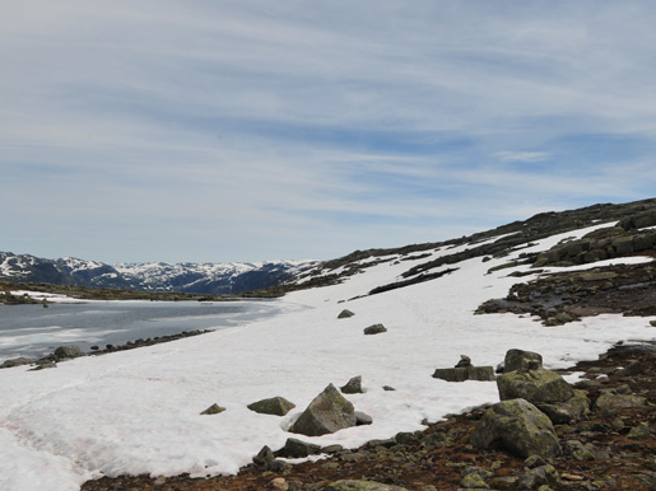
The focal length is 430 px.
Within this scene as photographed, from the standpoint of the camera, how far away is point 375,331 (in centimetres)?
3248

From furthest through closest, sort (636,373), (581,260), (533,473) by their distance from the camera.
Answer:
(581,260) → (636,373) → (533,473)

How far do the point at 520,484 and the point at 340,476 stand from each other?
4.13m

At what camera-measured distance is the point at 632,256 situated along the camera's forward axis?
1574 inches

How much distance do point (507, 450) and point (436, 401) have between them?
495cm

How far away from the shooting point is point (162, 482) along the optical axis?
36.2 feet

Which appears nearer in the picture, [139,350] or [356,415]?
[356,415]

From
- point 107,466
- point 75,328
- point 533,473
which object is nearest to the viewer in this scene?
point 533,473

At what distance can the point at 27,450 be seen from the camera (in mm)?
13607

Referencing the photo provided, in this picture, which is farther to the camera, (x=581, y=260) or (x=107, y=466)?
(x=581, y=260)

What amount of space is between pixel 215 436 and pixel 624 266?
3574cm

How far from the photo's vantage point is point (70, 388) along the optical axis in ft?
69.2

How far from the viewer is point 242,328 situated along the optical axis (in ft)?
147

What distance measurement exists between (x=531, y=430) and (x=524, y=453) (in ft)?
1.94

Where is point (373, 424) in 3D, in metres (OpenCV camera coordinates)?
(1.51, 6.15, 14.15)

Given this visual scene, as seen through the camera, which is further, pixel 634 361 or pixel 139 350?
pixel 139 350

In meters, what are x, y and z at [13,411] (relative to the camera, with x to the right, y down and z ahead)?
(-14.33, 7.61, 17.91)

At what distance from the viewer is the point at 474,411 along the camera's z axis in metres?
14.5

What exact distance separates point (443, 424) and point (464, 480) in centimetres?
486

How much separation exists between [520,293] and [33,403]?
35110 mm

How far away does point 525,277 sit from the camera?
43972 mm

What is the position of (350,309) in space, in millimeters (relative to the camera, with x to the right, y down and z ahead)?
(2416, 7538, 47932)

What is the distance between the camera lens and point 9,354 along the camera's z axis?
37453mm
